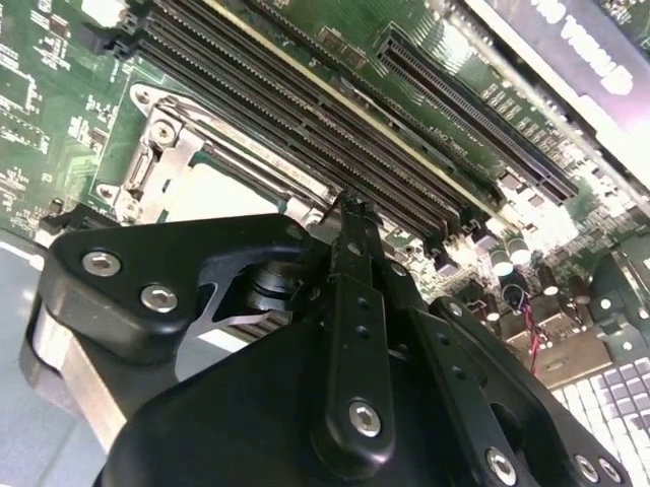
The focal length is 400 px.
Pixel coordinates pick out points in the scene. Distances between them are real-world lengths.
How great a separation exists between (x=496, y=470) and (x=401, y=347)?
0.04m

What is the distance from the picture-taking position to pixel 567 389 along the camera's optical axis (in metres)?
0.18

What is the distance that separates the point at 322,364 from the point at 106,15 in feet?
0.38

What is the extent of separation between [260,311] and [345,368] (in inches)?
1.73

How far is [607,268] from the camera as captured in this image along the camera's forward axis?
0.17m

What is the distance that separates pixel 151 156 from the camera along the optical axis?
16.0 centimetres

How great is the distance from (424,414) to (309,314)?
37 millimetres

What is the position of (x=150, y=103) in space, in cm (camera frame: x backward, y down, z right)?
(-14.8, -5.1, -6.4)

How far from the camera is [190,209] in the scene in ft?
0.56

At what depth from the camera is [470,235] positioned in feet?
0.51

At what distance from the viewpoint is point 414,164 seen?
14.9 centimetres

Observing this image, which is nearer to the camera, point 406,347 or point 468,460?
point 468,460

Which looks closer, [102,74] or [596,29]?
[596,29]

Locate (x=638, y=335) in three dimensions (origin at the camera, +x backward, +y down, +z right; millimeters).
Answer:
(-162, 38, 128)

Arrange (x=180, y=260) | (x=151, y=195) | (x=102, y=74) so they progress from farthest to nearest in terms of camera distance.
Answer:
1. (x=151, y=195)
2. (x=102, y=74)
3. (x=180, y=260)

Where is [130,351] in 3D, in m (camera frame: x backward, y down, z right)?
(-0.067, 0.018, -0.032)

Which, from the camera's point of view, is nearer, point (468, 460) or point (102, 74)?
point (468, 460)

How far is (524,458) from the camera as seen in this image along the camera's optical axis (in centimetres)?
8.5

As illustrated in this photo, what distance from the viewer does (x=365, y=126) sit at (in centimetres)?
14.3

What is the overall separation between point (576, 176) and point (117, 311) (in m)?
0.16

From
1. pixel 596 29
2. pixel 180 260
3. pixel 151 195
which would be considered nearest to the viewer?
pixel 596 29

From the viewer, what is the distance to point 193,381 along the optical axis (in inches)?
2.50

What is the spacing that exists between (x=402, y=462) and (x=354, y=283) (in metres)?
0.04
